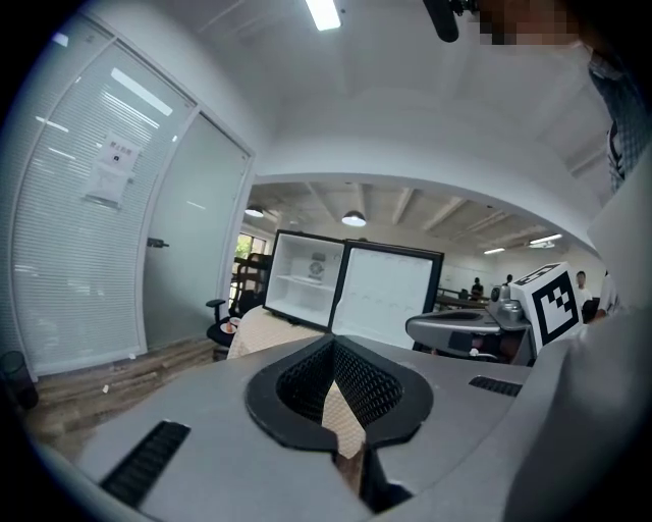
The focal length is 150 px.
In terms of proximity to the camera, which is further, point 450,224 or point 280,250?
point 450,224

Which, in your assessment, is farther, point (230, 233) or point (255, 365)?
point (230, 233)

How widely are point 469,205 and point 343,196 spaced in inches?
119.02

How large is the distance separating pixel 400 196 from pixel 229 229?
12.175 feet

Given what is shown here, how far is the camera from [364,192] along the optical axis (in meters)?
3.704

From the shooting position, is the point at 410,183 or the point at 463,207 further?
the point at 463,207

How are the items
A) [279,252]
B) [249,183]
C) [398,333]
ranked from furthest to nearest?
1. [249,183]
2. [279,252]
3. [398,333]

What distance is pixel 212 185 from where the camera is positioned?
1.331 meters

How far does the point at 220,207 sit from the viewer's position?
1505 mm

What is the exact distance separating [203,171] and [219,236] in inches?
28.78

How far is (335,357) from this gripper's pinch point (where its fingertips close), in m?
0.019

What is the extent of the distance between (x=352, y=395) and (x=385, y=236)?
4204mm

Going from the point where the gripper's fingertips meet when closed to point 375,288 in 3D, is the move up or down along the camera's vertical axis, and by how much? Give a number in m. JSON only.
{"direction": "down", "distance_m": 0.054}

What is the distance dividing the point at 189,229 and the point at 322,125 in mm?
2073

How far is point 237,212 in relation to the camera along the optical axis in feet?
5.594

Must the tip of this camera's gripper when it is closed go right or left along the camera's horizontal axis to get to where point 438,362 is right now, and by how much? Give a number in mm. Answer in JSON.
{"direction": "right", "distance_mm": 47}

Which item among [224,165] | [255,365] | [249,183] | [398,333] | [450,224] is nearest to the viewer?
[255,365]

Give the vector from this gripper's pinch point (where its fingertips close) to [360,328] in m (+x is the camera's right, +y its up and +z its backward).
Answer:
(0.119, -0.227, -0.499)

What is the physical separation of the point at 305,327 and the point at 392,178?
1619mm

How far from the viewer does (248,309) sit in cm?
141.1

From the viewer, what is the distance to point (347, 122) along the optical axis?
5.295 feet

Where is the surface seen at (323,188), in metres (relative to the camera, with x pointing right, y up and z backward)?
(-0.152, 1.786, -3.518)

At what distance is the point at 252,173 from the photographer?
5.805ft

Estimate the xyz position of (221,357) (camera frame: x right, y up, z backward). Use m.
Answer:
(-1.044, -0.924, -1.170)

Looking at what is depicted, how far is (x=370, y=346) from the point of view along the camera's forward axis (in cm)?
8.8

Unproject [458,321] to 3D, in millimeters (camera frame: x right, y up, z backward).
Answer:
(136, -63, -128)

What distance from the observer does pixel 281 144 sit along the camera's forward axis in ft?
6.096
